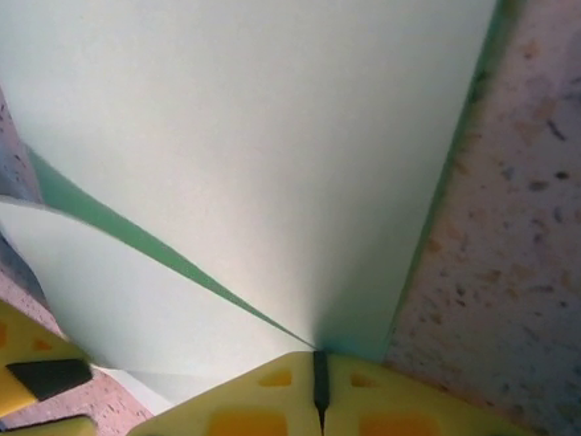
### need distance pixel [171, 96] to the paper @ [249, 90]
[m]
About 0.02 m

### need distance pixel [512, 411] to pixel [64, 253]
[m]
About 0.12 m

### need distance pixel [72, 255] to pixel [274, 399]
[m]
About 0.10 m

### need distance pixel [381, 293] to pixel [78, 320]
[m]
About 0.13 m

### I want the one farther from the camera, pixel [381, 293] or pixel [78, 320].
Pixel [78, 320]

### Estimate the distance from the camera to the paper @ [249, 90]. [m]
About 0.07 m

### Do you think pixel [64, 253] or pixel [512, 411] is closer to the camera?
Pixel [512, 411]

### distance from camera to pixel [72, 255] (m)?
About 0.15 m

